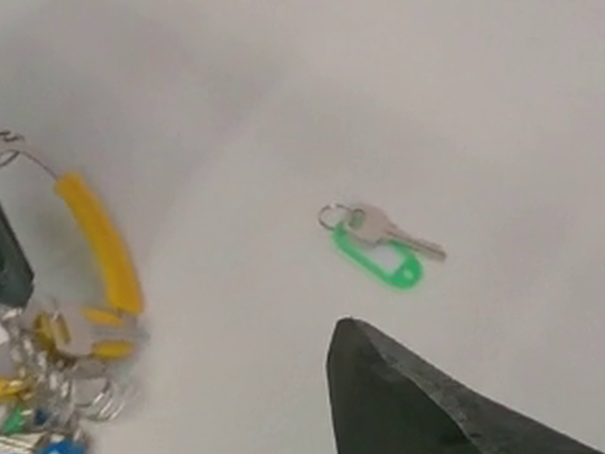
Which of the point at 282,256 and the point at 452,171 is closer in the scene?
the point at 282,256

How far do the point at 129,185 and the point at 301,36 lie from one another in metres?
0.149

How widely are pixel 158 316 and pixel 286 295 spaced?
0.063 meters

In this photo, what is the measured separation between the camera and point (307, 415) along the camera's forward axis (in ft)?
1.326

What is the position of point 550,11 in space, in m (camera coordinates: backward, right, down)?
(-0.575, 0.145, -0.130)

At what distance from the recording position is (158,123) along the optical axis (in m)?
0.486

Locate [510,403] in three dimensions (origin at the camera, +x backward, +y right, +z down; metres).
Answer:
(-0.424, 0.091, 0.079)

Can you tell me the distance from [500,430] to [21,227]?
14.66 inches

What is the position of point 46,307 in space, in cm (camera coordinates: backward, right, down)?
(-40.8, -12.1, 3.8)

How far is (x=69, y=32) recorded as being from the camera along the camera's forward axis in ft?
1.687

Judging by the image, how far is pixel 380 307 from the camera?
44.1 cm

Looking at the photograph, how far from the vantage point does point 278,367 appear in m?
0.415

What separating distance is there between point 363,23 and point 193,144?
139 mm

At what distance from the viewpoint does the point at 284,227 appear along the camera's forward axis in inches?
18.06

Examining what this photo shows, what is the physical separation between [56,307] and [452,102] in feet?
0.824

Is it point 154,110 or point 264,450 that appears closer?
point 264,450

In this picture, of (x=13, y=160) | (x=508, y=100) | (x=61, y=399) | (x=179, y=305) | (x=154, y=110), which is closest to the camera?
(x=61, y=399)

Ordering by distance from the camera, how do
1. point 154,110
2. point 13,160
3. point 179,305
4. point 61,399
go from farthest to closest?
point 154,110, point 13,160, point 179,305, point 61,399

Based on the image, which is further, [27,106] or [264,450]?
[27,106]

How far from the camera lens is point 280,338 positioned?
1.388ft

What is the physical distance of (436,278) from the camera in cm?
45.5

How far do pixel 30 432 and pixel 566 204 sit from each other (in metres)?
0.295

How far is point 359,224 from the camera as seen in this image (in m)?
0.465
